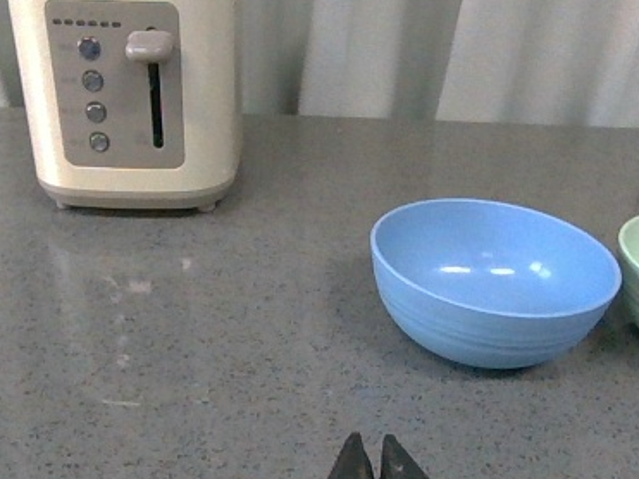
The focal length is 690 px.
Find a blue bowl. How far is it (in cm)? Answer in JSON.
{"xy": [495, 283], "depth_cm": 42.5}
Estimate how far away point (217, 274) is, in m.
0.449
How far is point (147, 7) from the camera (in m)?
0.424
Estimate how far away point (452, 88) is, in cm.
74.8
